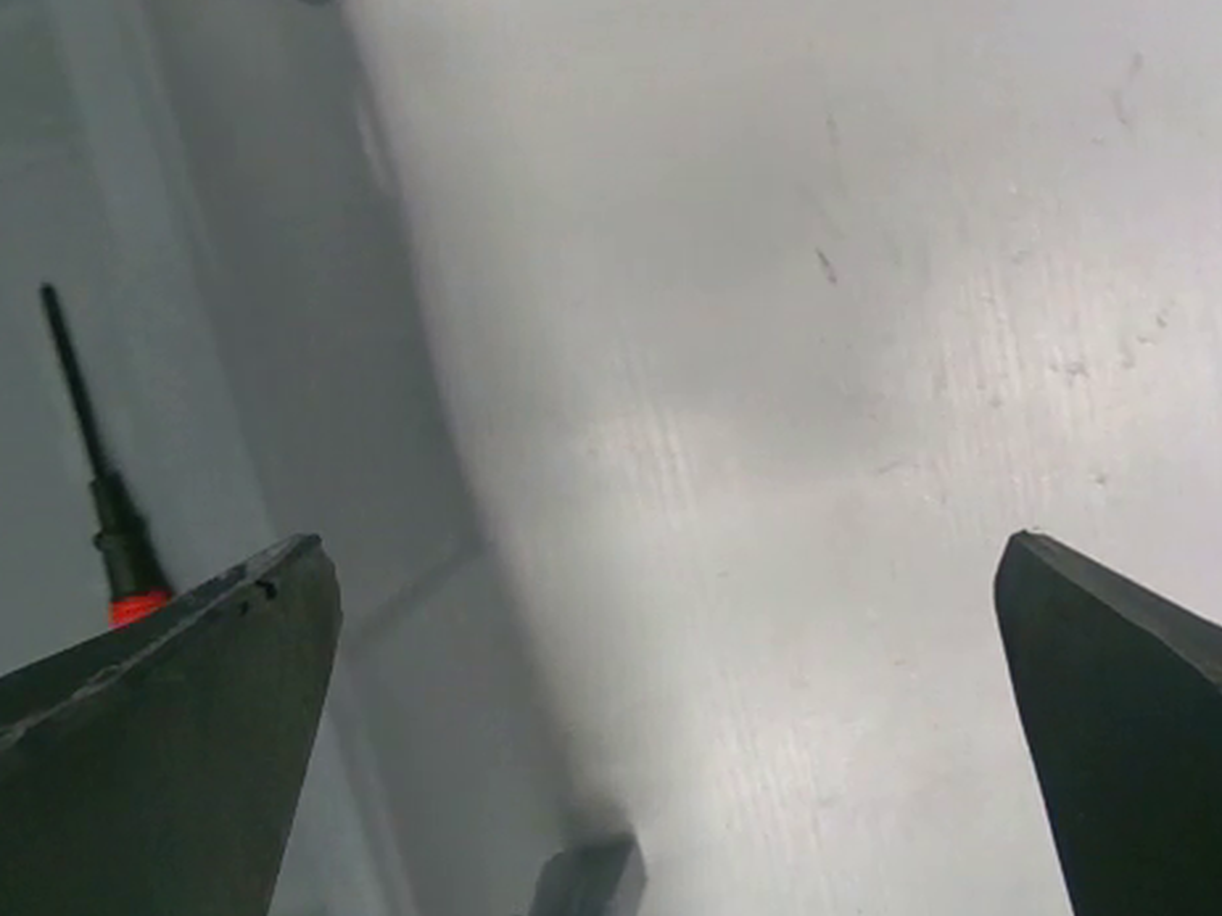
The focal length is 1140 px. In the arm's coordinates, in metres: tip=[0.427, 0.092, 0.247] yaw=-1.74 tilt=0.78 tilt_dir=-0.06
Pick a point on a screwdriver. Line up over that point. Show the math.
Screwdriver: at (122, 531)
Where the gripper would land: (765, 398)
Error right in the image ≈ -0.220 m
Error up in the image ≈ -0.046 m
Image right, in the arm's axes = (cos(yaw), sin(yaw)) = (cos(-1.74), sin(-1.74)) = (-0.168, -0.986)
Image up, in the arm's axes = (-sin(yaw), cos(yaw)) = (0.986, -0.168)
Move = error right × image right + error up × image up = -0.220 × (-0.168, -0.986) + (-0.046) × (0.986, -0.168) = (-0.008, 0.225) m
Target = tip + move = (0.427, 0.092) + (-0.008, 0.225) = (0.419, 0.317) m
Length of the move = √((-0.008)² + 0.225²) = 0.225 m
Lined up already (within 0.02 m)? 0.225 ≥ 0.02, so no
